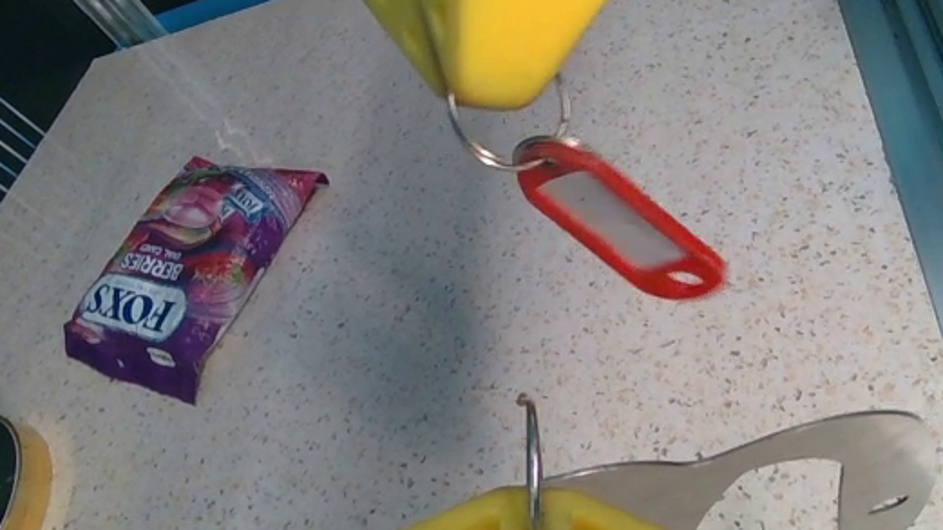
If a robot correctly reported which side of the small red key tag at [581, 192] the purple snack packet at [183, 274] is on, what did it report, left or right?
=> Left
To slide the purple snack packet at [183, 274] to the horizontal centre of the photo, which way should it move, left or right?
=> Right
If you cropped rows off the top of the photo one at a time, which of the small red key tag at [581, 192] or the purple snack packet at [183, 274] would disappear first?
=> The small red key tag
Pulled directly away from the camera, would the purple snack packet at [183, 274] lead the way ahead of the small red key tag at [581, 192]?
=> Yes
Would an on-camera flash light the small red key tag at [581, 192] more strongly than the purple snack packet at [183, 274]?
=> Yes
